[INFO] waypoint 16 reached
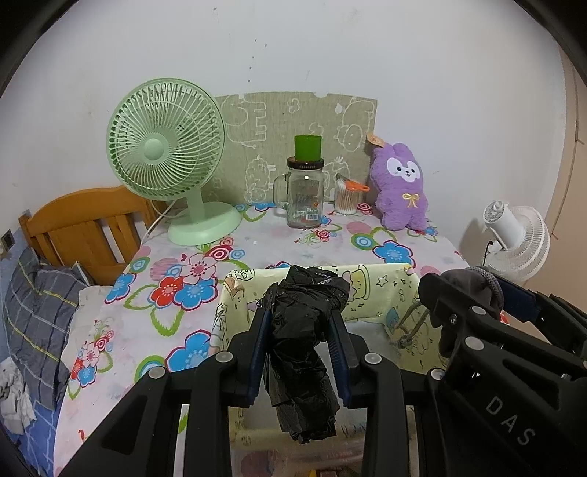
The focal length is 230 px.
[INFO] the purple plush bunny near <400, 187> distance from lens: 44.8 cm.
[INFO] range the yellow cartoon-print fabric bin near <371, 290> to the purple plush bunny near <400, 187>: 32.1 cm.
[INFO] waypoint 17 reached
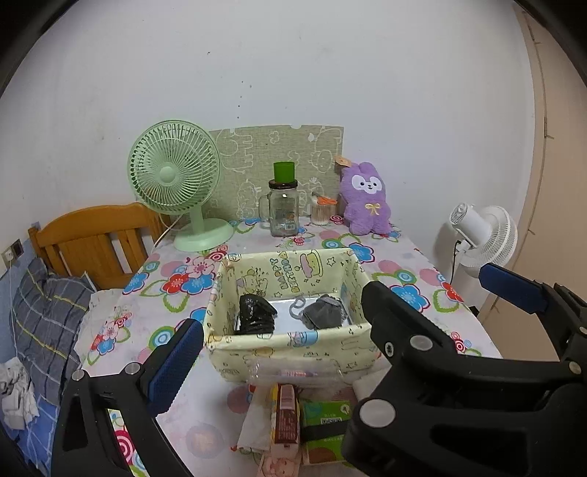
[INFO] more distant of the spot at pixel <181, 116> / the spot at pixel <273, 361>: The spot at pixel <181, 116>.
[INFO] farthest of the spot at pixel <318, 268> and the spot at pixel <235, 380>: The spot at pixel <318, 268>.
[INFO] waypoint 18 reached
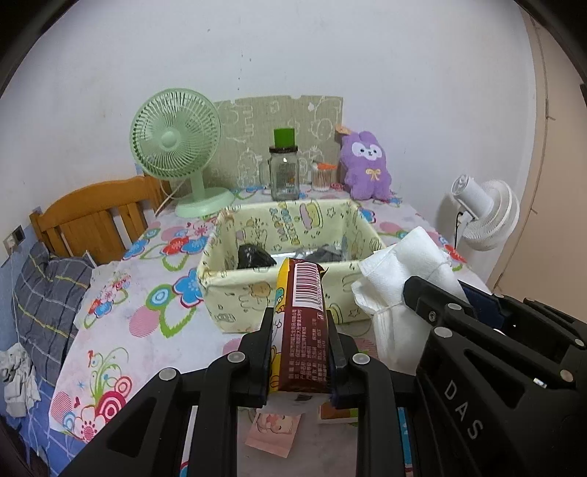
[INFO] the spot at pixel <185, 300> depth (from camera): 30.6 cm.
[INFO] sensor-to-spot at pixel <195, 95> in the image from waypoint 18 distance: 34.2 cm.
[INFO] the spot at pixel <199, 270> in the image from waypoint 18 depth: 20.2 cm.
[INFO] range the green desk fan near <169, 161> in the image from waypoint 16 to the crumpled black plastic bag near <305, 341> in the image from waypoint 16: 33.0 cm.
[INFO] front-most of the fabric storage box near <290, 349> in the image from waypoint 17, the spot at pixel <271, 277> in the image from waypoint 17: The fabric storage box near <290, 349> in the image from waypoint 17.
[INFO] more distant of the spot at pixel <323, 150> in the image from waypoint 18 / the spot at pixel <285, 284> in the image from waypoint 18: The spot at pixel <323, 150> in the image from waypoint 18.
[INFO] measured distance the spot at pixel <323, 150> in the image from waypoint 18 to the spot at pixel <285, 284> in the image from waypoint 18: 64.1 cm.
